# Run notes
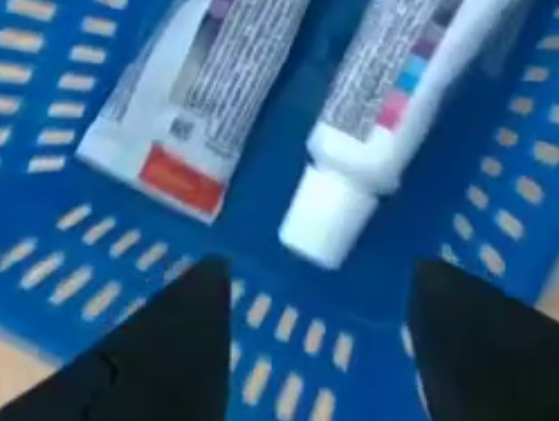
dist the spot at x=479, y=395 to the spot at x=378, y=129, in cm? 7.7
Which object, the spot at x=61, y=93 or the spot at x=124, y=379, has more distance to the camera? spot at x=61, y=93
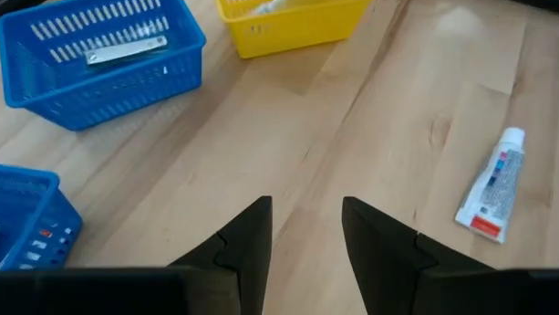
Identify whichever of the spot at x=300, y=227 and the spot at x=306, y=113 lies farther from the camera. spot at x=306, y=113
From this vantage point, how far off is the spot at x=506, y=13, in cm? 35.9
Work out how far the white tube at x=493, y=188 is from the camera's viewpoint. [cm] 23.4
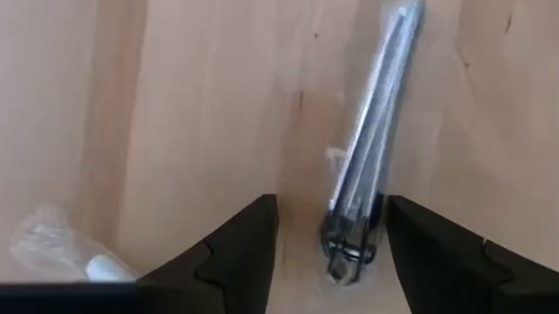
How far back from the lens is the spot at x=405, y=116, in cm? 10.8
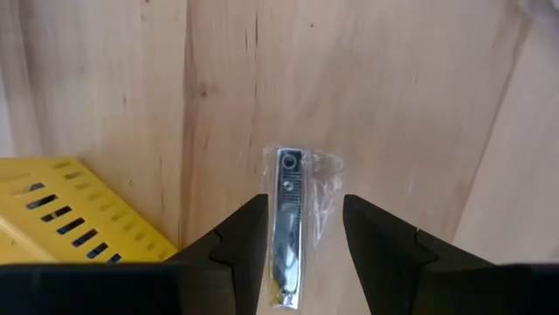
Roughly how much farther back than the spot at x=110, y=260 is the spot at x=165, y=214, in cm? 3.6
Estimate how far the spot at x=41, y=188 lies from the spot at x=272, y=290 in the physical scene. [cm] 11.2
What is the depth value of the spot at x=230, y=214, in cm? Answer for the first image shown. 17.6
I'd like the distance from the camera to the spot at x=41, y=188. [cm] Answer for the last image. 11.3
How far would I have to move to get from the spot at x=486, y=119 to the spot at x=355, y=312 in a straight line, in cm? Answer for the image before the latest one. 7.2
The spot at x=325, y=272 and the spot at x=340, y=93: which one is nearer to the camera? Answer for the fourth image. spot at x=340, y=93
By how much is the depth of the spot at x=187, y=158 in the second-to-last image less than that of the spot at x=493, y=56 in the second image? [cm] 21.2
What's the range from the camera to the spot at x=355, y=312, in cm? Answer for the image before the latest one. 11.3
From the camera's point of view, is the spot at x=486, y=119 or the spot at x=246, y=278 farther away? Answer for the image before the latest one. spot at x=486, y=119
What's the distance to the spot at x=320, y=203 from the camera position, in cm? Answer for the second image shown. 23.7
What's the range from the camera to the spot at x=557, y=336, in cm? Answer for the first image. 7.8
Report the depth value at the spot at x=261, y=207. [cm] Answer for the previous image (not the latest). 9.7
